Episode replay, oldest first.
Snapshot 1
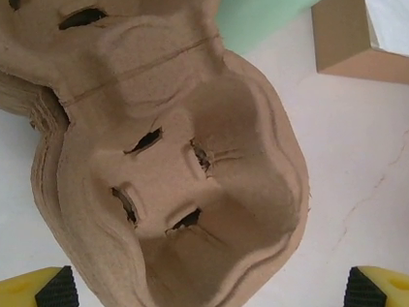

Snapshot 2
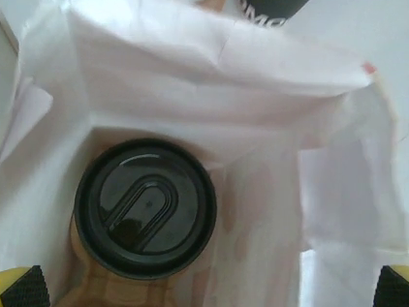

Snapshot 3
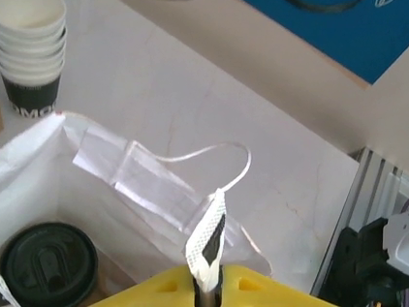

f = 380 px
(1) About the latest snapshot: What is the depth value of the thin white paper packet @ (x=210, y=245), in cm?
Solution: ~8.6cm
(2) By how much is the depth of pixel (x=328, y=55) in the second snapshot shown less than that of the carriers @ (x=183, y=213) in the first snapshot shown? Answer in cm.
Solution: 6.1cm
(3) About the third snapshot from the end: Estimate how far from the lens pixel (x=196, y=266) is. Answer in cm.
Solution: ~17.3cm
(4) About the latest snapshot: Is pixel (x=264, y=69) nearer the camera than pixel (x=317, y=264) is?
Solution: nope
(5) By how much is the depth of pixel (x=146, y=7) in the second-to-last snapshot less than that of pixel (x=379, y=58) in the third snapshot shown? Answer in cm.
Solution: 53.3cm
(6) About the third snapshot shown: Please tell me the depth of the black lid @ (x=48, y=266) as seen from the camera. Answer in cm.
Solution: ~35.2cm
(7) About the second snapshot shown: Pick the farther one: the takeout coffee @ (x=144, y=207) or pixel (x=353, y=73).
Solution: the takeout coffee @ (x=144, y=207)
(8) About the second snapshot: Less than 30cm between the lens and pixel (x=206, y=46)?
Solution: yep
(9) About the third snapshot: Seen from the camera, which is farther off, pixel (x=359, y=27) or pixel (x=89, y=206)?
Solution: pixel (x=359, y=27)
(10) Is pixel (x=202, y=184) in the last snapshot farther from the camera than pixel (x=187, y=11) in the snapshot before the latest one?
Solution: yep
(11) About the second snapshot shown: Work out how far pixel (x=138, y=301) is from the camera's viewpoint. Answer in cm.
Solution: ~31.2cm
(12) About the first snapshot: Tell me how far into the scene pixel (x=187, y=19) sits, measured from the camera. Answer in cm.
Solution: ~15.4cm
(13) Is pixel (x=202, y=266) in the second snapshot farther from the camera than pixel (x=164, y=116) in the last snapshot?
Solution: nope
